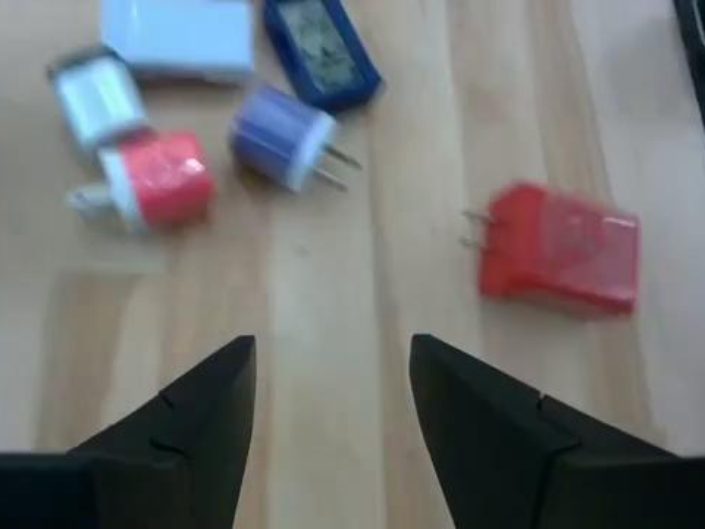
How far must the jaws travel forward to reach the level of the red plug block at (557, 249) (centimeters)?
8.3 centimeters.

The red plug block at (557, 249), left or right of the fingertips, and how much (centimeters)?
Right by 9.5 centimeters.

